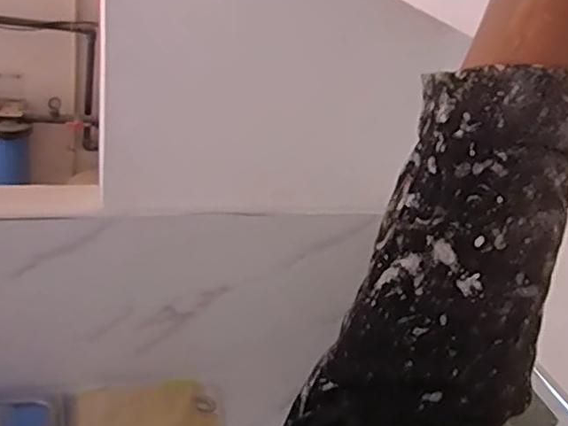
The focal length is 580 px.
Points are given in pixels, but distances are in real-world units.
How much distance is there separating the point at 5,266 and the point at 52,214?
16.4cm

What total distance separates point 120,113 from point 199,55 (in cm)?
20.4

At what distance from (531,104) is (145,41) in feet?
3.269

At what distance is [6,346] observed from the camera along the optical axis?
4.407 ft

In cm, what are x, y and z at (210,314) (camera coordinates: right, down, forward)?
(-17.9, 24.7, 139.5)

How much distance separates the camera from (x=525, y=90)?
26.2 centimetres

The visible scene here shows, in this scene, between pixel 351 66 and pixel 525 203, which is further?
pixel 351 66

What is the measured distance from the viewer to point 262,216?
1336 millimetres

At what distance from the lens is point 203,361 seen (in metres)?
1.430

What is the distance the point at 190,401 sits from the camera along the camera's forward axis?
4.586 ft

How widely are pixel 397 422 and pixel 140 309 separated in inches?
47.94

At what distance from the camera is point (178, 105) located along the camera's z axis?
122.1cm

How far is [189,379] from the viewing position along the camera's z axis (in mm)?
1443

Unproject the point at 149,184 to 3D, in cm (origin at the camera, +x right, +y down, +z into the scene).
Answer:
(-30.2, -6.3, 128.6)

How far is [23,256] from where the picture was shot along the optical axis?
1202 mm

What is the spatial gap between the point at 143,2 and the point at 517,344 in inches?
40.02

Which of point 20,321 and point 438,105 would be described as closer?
point 438,105

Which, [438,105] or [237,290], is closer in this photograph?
[438,105]

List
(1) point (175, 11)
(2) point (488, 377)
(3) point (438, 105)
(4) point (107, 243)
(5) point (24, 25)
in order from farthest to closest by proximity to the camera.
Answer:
1. (5) point (24, 25)
2. (4) point (107, 243)
3. (1) point (175, 11)
4. (3) point (438, 105)
5. (2) point (488, 377)

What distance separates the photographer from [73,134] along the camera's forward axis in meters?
2.685

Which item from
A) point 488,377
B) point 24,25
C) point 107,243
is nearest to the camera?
point 488,377

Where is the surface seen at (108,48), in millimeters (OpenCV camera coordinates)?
(-345, -323, 1129)

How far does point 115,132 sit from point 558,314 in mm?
894
